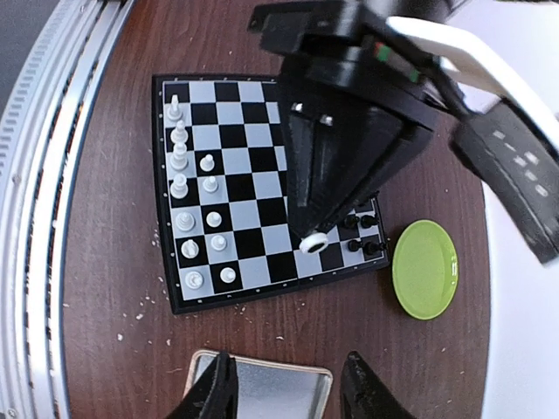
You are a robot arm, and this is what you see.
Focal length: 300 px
**how far left right up down to get on the board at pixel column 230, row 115
I need it in inches. Use a full sentence.**
The alignment correction needed for the board in the gripper frame is 2.6 inches to the left and 2.0 inches up.

**How much approach distance remains between the fingertips and the board? I need it in inches. Use a full sentence.**
Moving straight along its axis, the tool tip reaches the level of the board after 11.6 inches.

**What is the lateral distance, with direction, from the gripper tips to the white pawn at pixel column 173, row 111? I need it in inches. Use a full sentence.**
Measured sideways from the fingers, the position of the white pawn at pixel column 173, row 111 is 4.9 inches to the left.

**Is the green plate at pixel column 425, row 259 right of the gripper or left of it? Use a full sentence.**
The lateral correction needed for the green plate is to the right.

